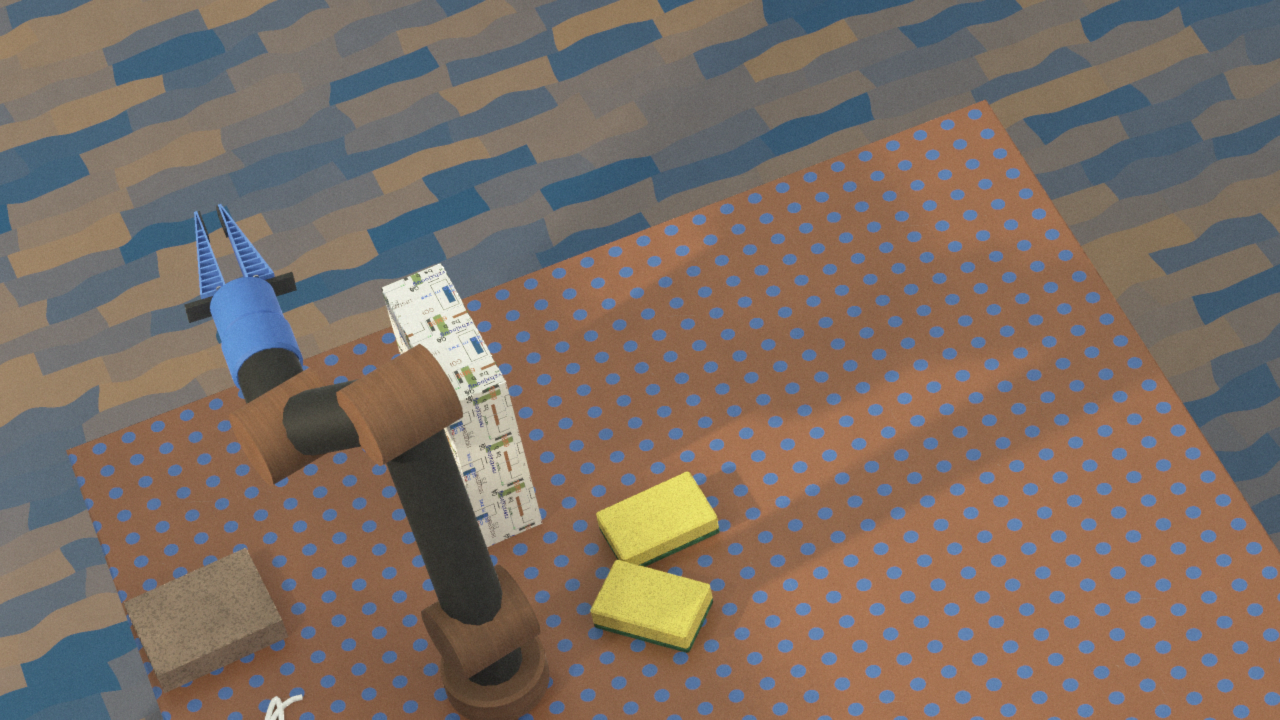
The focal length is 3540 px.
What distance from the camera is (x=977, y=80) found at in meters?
4.596

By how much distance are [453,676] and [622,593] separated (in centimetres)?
17.2

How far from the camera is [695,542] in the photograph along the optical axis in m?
3.247

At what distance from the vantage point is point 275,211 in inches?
181.67

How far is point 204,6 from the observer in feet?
15.995

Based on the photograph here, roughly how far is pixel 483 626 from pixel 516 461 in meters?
0.195

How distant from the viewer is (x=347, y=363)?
344.3 centimetres

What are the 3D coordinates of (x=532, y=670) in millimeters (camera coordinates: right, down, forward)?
(-96, 276, 3142)

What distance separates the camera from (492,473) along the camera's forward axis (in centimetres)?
320.6

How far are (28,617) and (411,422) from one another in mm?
1479

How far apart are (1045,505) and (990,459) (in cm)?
7.4

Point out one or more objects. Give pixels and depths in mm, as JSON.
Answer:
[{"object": "box", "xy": [481, 397], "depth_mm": 3126}]

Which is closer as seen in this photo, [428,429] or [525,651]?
[428,429]

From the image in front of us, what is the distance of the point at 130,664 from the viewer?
418.4cm

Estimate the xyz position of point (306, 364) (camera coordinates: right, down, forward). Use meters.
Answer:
(-0.325, 0.004, 3.449)

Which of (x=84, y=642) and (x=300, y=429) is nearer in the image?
(x=300, y=429)

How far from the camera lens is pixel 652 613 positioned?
124.95 inches

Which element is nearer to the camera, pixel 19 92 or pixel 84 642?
pixel 84 642
